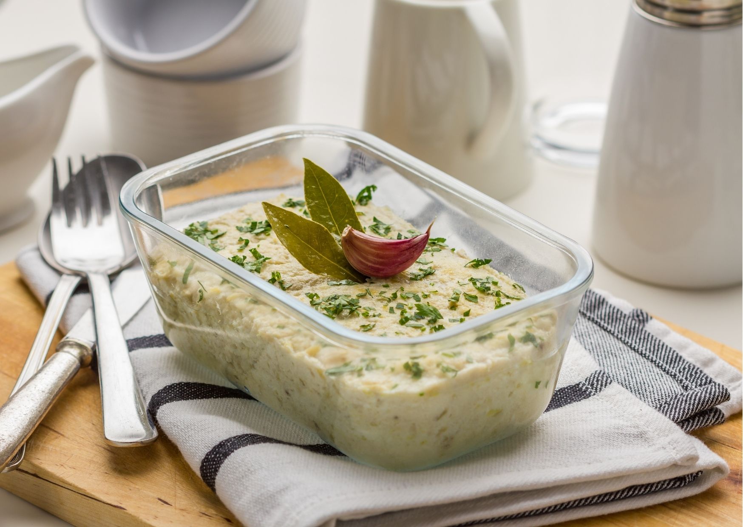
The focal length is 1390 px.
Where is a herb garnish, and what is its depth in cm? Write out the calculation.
Position in the image: (310, 244)
Edge pixels: (263, 205), (362, 281)
Span in pixels = sqrt((362 - 263)**2 + (281 - 205)**2) = 125 px
Actual span ~ 4.5 cm
Depth = focal length * actual span / span in pixels = 1390 * 4.5 / 125 = 50.0 cm
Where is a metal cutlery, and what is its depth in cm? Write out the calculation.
Position in the image: (97, 262)
Edge pixels: (76, 177), (132, 444)
Span in pixels = sqrt((132 - 76)**2 + (444 - 177)**2) = 273 px
Actual span ~ 11.6 cm
Depth = focal length * actual span / span in pixels = 1390 * 11.6 / 273 = 59.1 cm
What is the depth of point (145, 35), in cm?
72.5
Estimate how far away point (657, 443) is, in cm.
48.0
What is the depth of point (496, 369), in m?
0.456
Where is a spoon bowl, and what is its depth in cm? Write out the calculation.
Position in the image: (117, 180)
Edge pixels: (60, 271), (139, 160)
Span in pixels = sqrt((139 - 60)**2 + (271 - 160)**2) = 136 px
Actual span ~ 6.2 cm
Depth = focal length * actual span / span in pixels = 1390 * 6.2 / 136 = 63.4 cm
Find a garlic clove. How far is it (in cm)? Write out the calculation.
Position in the image: (381, 252)
Edge pixels: (343, 252), (422, 252)
Span in pixels = 422 - 343 = 79 px
Actual span ~ 2.8 cm
Depth = focal length * actual span / span in pixels = 1390 * 2.8 / 79 = 49.3 cm
